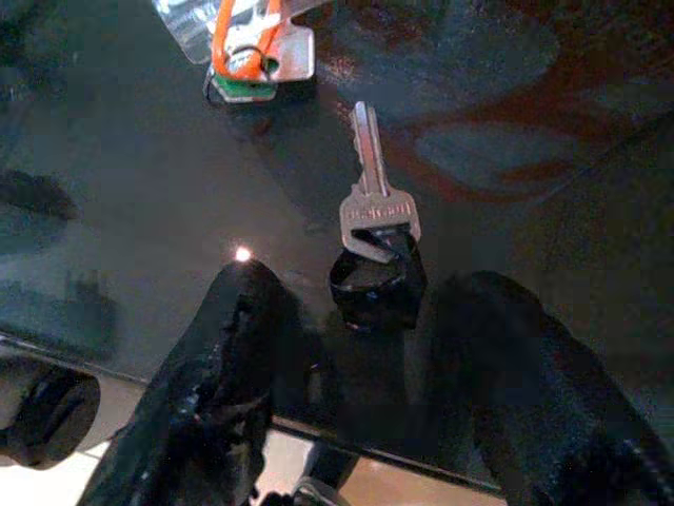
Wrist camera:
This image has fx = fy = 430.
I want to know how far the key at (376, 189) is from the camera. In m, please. That's 0.10 m.
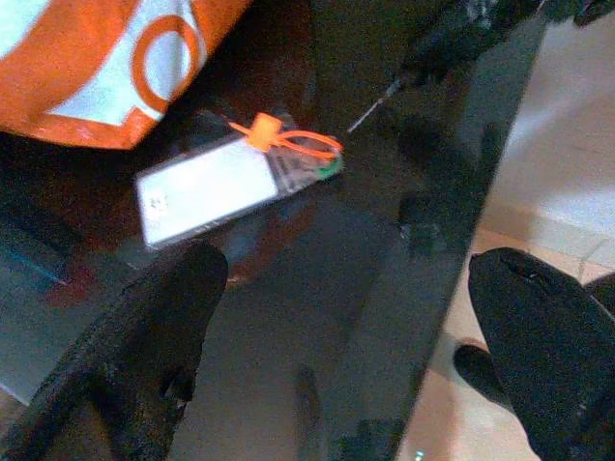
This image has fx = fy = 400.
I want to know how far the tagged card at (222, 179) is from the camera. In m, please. That's 0.23 m.
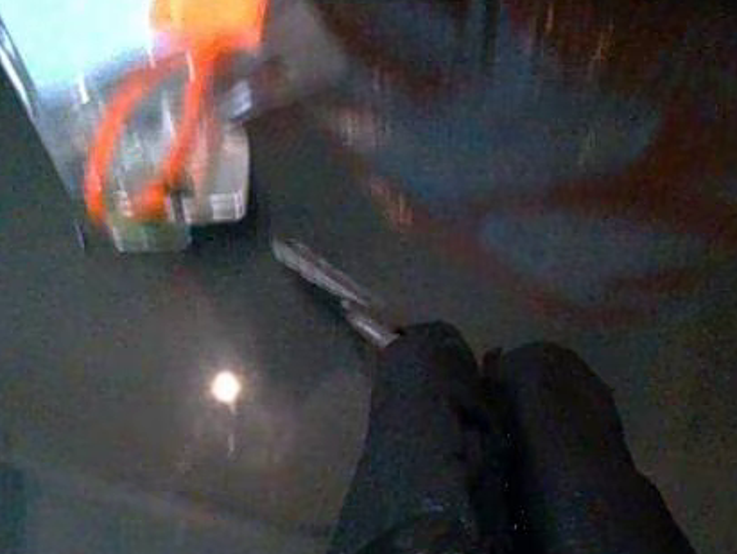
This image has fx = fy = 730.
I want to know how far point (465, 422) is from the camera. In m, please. That's 0.07 m.
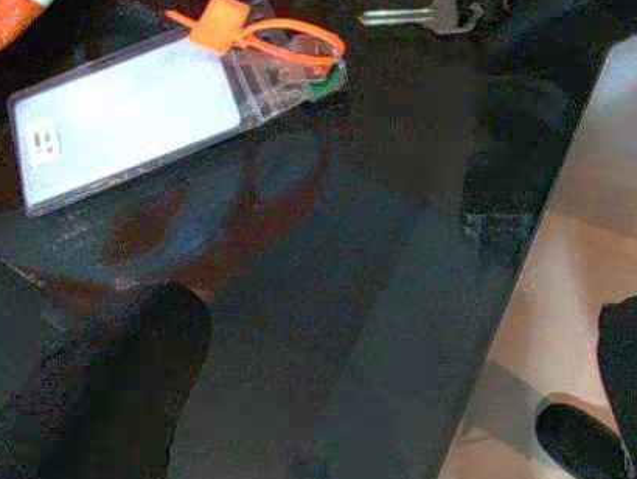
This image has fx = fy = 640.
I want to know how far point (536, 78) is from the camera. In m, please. That's 0.22 m.
